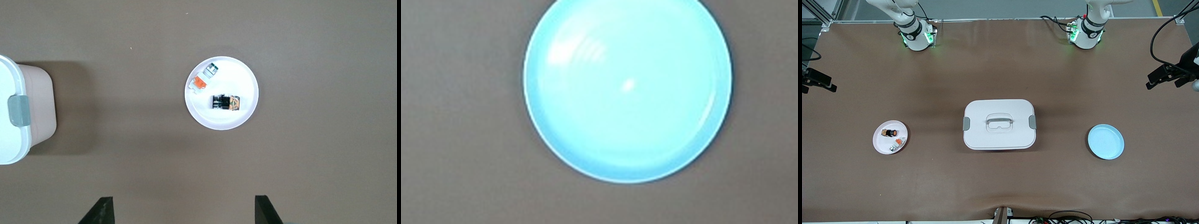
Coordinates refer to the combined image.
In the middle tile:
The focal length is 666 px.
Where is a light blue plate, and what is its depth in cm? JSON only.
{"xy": [629, 78], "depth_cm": 60.3}
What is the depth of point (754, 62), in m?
0.608
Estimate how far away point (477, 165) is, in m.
0.619
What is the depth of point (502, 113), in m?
0.614
